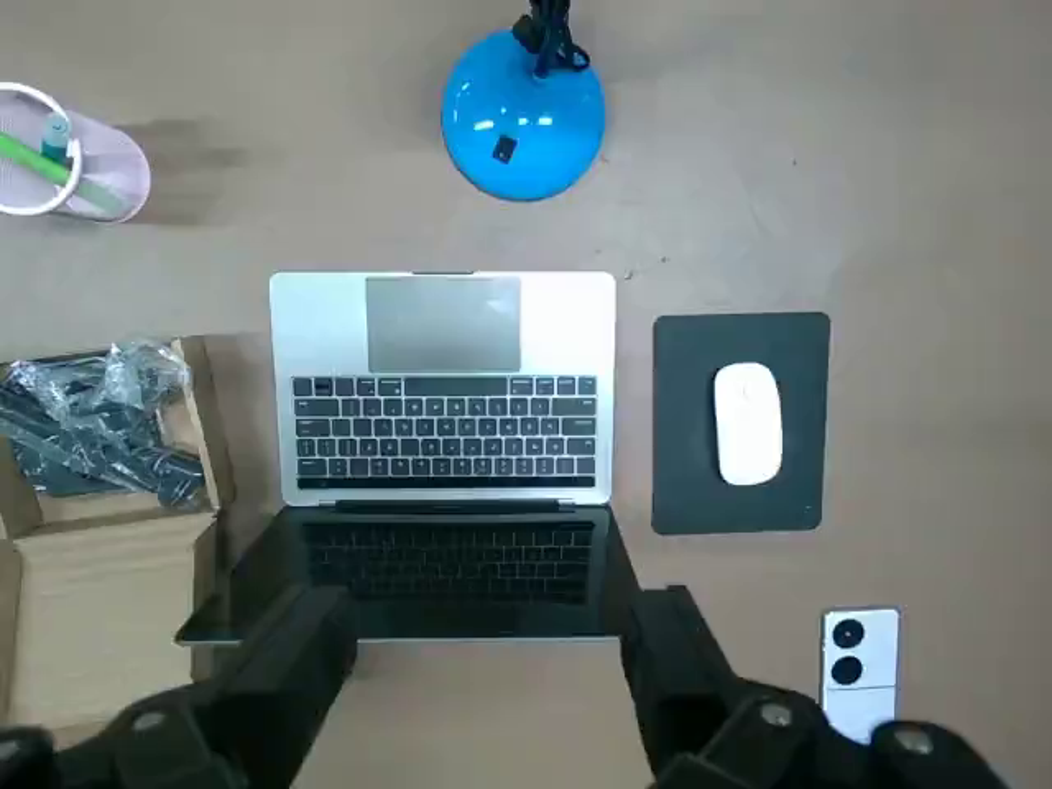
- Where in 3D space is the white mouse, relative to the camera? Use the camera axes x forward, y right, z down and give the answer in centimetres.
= (56.7, 19.3, -1.0)
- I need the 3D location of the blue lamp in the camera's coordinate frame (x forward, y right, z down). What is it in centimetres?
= (53.9, -0.6, -25.0)
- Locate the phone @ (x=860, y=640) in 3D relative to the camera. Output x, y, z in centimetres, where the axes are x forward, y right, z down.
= (62.8, 32.8, 23.8)
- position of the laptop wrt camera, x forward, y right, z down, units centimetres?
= (57.8, -7.5, -0.2)
